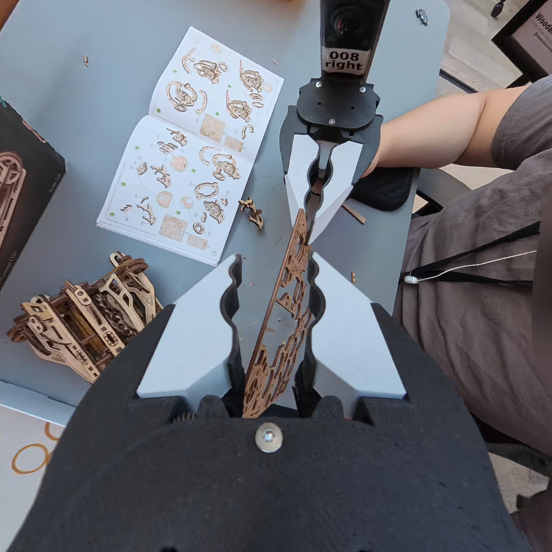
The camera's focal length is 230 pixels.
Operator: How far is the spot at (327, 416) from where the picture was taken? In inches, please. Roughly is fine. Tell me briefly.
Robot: The camera sees the spot at (327, 416) at a depth of 2 inches.
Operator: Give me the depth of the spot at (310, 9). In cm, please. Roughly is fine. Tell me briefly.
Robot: The z-distance from the camera to the spot at (310, 9) is 38 centimeters.
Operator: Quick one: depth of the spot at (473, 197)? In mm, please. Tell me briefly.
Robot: The z-distance from the camera to the spot at (473, 197) is 352 millimeters.
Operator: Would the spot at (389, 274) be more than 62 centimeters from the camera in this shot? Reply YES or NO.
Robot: NO
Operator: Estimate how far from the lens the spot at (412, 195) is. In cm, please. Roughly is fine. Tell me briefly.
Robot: The camera sees the spot at (412, 195) at a depth of 40 centimeters.
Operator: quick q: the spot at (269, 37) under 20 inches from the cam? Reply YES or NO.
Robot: YES
